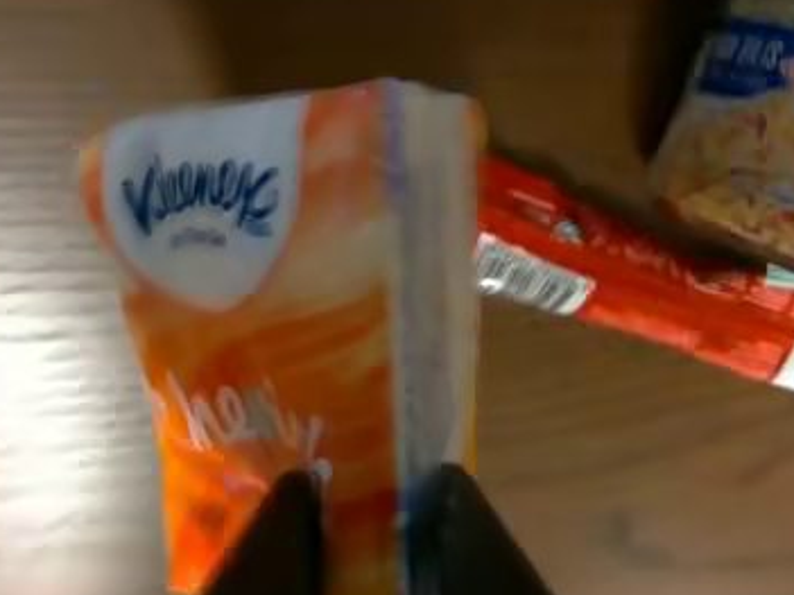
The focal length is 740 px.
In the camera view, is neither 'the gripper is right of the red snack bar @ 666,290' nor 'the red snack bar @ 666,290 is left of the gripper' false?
no
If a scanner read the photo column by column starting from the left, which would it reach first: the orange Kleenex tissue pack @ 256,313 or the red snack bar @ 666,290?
the orange Kleenex tissue pack
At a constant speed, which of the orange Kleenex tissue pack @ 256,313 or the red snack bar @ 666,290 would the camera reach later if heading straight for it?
the red snack bar
